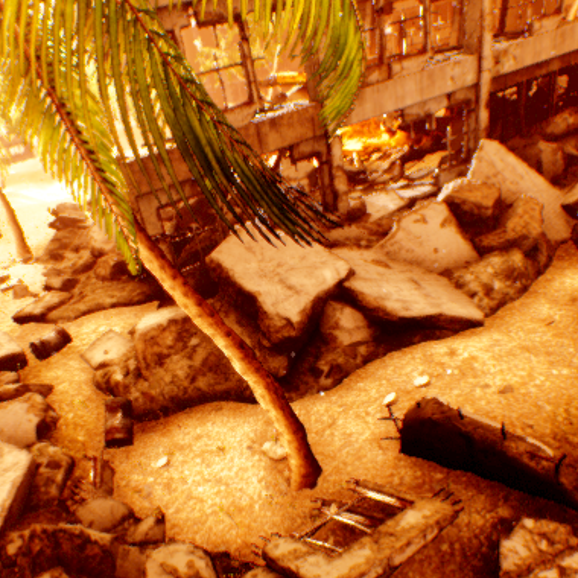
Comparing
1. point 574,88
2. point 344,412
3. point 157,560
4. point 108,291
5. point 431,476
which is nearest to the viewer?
point 157,560

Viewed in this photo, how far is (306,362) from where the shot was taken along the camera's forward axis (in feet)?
30.3

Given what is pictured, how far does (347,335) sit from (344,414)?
1.72 m

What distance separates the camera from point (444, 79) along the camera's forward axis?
1370cm

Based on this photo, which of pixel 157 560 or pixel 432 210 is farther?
pixel 432 210

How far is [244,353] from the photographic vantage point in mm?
6240

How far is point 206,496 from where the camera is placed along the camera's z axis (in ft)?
23.8

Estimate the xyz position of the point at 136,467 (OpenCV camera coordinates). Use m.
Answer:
(-2.83, 3.31, 8.41)

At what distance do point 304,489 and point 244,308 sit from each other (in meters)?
4.11

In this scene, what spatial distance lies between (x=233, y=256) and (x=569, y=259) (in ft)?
25.1

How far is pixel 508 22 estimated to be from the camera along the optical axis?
106 feet

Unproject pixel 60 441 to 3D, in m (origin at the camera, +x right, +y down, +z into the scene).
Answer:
(-4.62, 3.09, 9.12)

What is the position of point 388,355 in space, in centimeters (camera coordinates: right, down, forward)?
(184, 129, 924)

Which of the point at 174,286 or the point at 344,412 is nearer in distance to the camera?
the point at 174,286

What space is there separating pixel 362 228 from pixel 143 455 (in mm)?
7566

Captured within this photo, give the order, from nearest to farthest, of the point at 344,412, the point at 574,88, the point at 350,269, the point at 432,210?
the point at 344,412 → the point at 350,269 → the point at 432,210 → the point at 574,88

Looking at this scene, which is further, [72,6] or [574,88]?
[574,88]

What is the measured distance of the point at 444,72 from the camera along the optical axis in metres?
13.6

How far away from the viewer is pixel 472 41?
1412 cm

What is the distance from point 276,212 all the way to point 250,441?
6.35 meters

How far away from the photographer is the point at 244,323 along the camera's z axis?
971 cm

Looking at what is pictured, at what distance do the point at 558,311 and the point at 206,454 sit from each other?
726cm

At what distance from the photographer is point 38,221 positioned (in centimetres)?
3097
